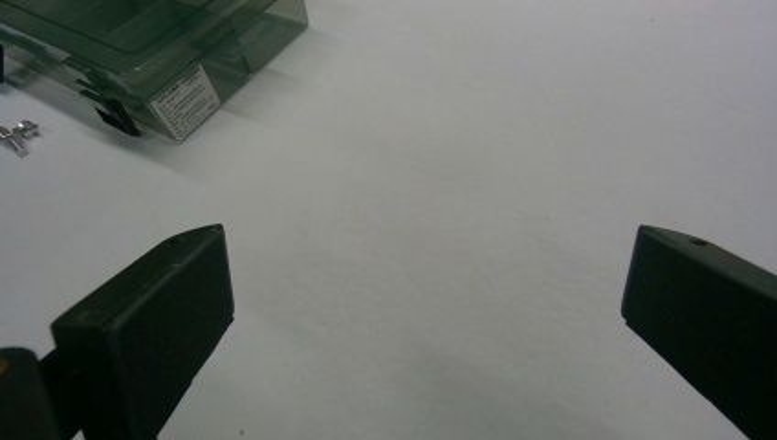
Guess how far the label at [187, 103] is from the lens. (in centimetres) 21.6 centimetres
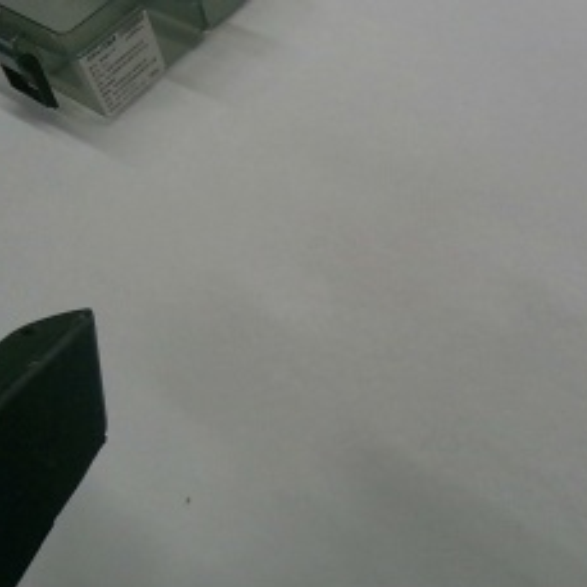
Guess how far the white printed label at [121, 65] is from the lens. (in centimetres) 21.9 centimetres
